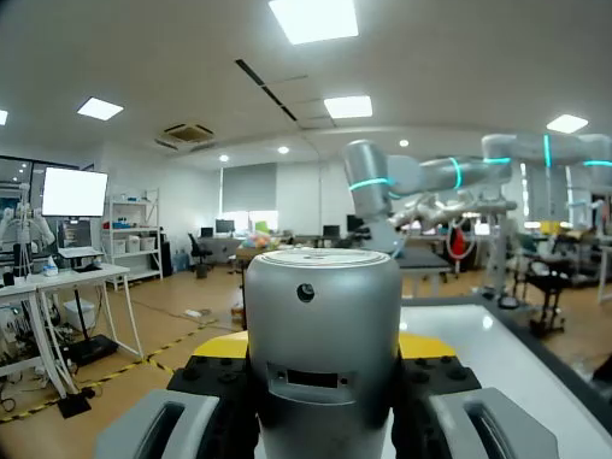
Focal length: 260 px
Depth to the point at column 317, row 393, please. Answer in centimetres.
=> About 7 centimetres.
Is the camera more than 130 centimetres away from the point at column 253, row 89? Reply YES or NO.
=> YES
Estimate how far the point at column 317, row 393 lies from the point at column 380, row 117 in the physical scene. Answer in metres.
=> About 4.03 metres.
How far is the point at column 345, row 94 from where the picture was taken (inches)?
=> The camera is 112 inches from the point at column 345, row 94.
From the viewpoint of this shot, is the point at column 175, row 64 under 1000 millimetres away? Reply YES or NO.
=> NO
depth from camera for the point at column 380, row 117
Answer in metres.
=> The camera is 3.51 metres from the point at column 380, row 117.
